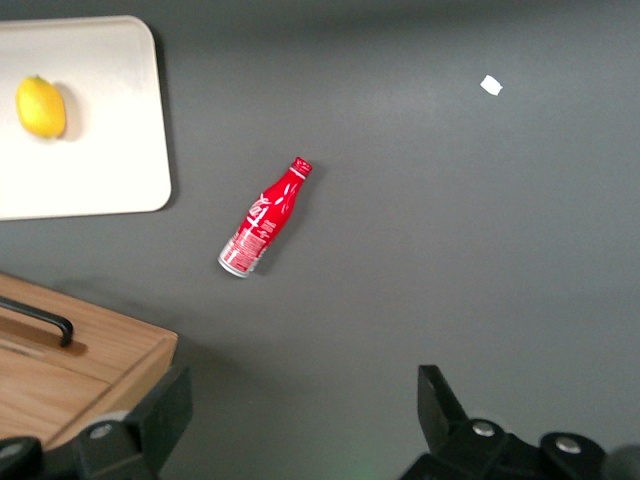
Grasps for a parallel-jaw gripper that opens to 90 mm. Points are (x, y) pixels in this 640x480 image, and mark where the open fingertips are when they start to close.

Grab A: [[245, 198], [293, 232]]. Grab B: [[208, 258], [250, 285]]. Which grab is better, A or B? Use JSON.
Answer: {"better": "A", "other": "slips"}

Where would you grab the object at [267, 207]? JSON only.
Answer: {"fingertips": [[248, 200], [289, 230]]}

